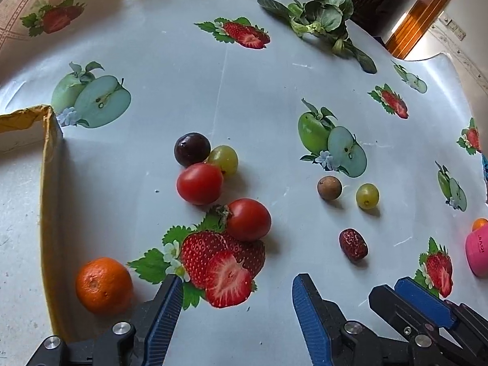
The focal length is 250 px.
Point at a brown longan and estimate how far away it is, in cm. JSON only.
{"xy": [329, 188], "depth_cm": 20.5}
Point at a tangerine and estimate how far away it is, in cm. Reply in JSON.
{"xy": [103, 286], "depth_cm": 11.9}
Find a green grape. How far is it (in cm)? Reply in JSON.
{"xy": [224, 160], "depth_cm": 18.3}
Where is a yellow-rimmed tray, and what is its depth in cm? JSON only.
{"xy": [45, 176], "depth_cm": 12.4}
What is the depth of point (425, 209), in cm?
25.2
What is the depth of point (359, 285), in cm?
19.0
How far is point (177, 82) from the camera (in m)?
0.211
